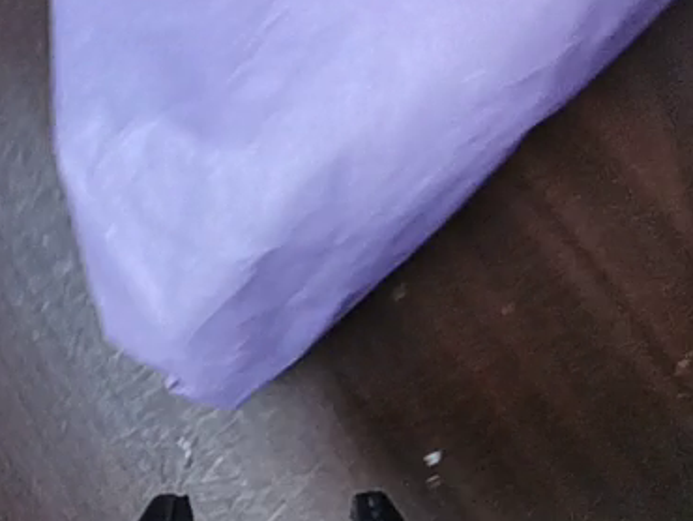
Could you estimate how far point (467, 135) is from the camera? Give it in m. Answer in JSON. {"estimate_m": 0.106}
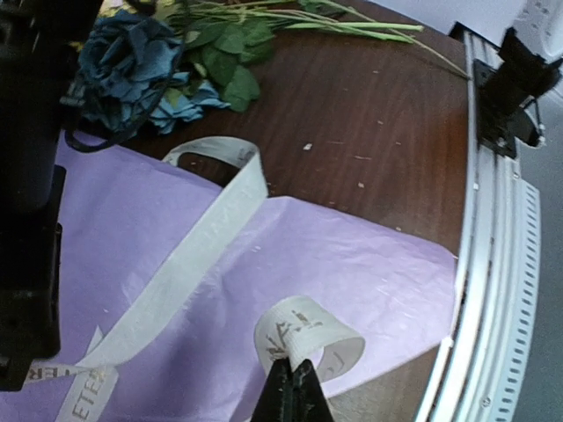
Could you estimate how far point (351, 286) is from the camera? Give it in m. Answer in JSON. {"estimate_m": 0.183}
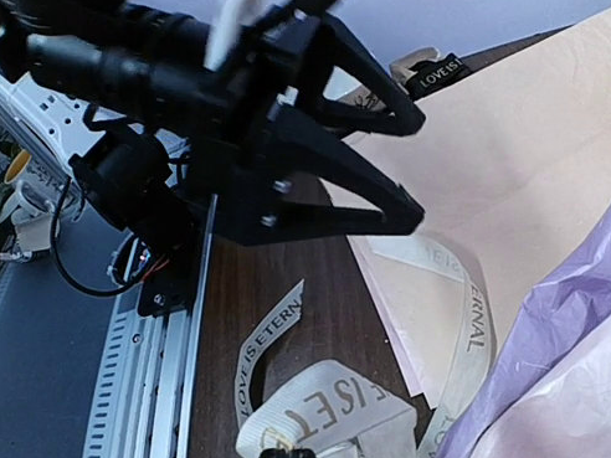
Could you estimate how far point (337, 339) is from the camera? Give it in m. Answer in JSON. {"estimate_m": 0.308}
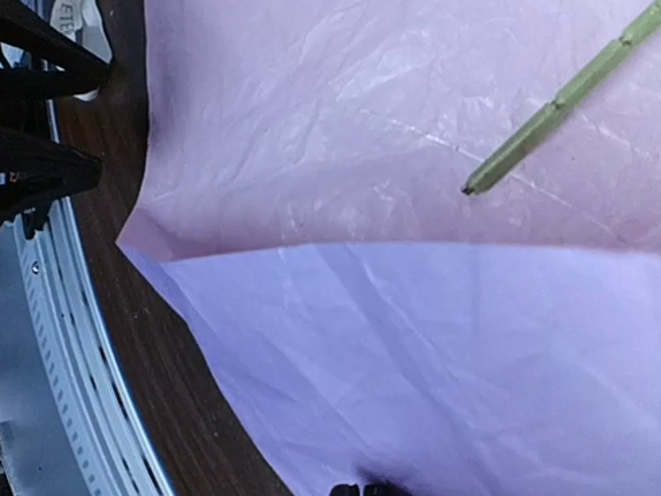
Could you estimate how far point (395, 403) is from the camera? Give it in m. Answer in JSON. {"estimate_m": 0.110}
